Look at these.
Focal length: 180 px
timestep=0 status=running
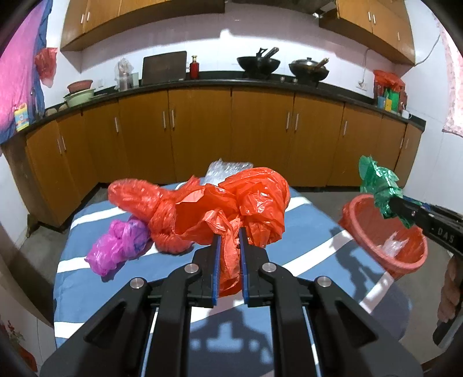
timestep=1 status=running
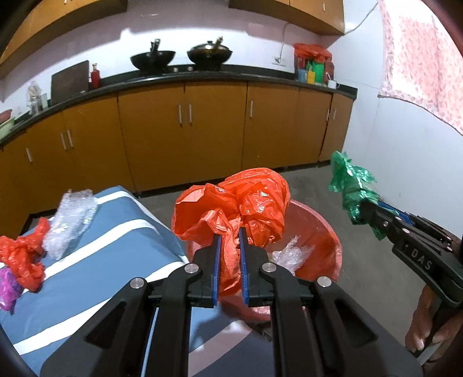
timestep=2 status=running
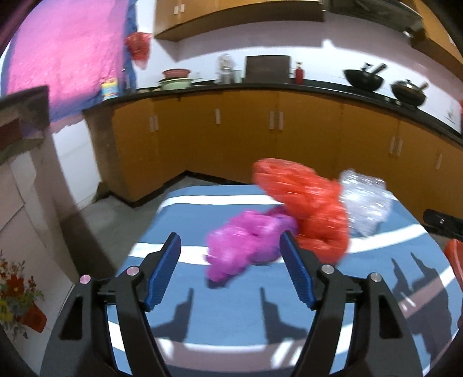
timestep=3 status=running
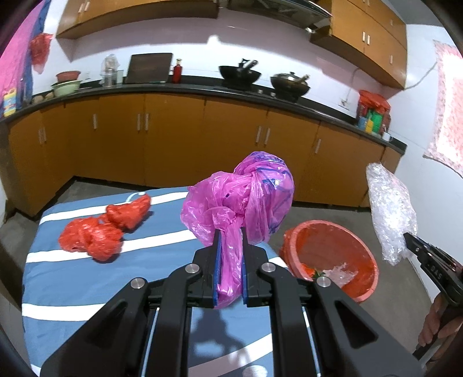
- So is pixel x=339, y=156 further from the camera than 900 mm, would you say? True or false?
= true
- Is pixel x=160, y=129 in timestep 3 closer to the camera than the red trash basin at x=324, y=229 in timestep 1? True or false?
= false
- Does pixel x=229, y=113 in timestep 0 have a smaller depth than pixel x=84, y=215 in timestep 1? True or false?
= false
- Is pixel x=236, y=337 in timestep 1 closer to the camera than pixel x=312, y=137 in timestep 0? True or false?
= true
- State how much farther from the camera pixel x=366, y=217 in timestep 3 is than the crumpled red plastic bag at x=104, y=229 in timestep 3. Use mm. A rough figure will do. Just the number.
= 1196
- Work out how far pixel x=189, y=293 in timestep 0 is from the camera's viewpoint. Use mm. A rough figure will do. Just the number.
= 61
